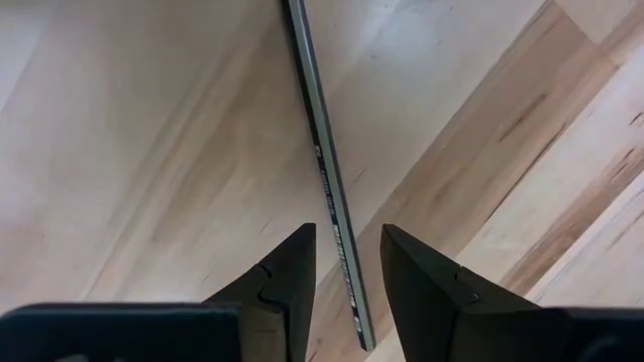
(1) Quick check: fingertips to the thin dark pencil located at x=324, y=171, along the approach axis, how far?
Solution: roughly 28 millimeters
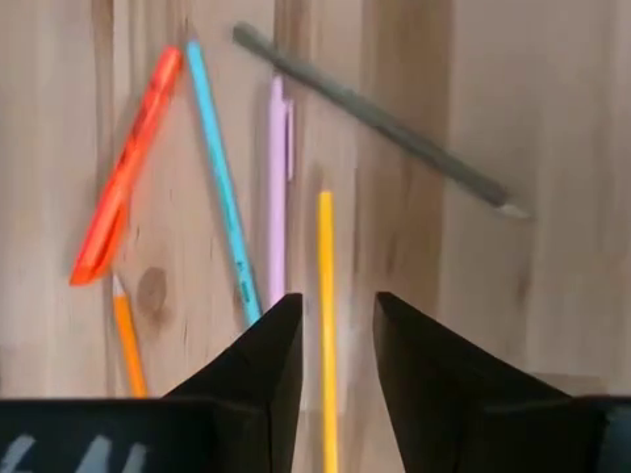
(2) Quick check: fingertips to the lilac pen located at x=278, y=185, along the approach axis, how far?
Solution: roughly 121 millimeters
